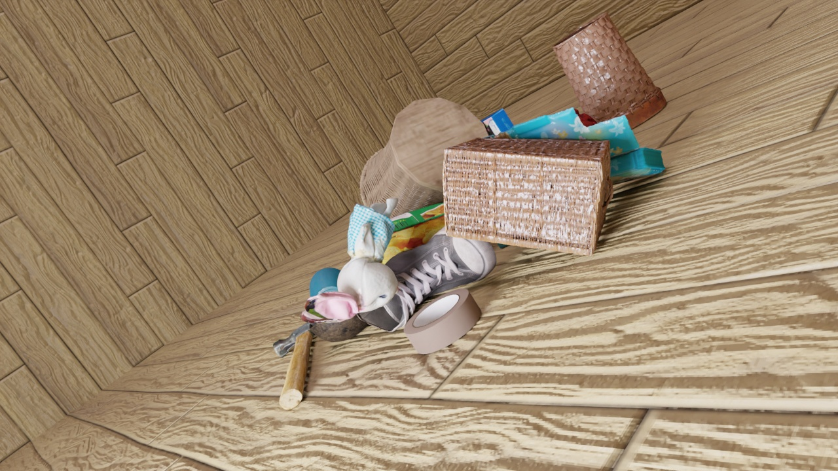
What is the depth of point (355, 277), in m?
0.76
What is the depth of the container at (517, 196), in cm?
74.2
